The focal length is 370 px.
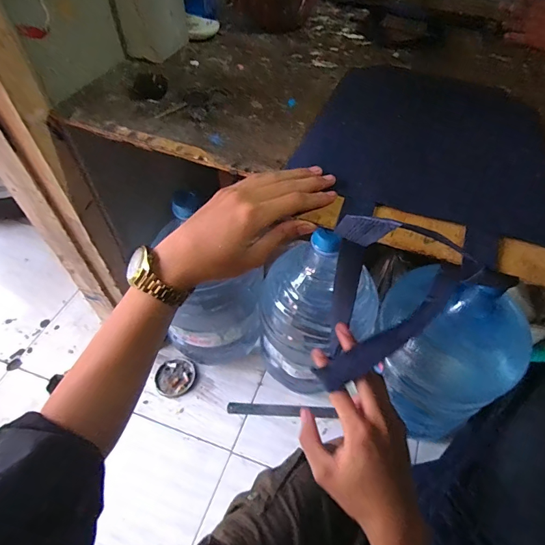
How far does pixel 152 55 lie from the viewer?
1.918 ft

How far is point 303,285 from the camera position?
693 millimetres

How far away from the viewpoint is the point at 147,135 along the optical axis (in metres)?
0.477

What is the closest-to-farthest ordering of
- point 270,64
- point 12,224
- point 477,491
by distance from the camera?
point 477,491, point 270,64, point 12,224

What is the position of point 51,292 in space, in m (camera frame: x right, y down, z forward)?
(-0.713, 0.065, 1.286)

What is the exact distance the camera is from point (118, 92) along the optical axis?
534 mm

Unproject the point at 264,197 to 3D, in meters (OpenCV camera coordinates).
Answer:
(-0.005, -0.066, 0.327)

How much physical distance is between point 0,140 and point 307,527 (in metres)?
0.720

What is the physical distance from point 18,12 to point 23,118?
115mm

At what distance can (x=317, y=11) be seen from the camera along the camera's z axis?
75.3 cm

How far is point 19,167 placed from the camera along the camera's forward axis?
56.6cm

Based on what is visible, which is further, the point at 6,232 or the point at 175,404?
the point at 6,232

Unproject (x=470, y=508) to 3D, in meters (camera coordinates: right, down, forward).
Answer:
(0.269, 0.317, 0.487)

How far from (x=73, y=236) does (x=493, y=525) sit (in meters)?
0.759

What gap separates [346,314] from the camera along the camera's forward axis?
15.38 inches

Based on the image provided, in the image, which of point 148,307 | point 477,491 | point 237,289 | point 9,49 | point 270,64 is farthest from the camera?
point 237,289

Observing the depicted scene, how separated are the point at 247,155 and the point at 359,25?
1.571ft

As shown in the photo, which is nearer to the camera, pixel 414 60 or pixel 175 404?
pixel 414 60

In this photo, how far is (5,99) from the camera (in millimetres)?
468

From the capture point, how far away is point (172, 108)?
513mm

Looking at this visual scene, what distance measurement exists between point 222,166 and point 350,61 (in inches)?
13.97

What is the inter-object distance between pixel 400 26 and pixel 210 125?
0.490 meters

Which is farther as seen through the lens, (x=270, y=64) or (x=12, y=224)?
(x=12, y=224)
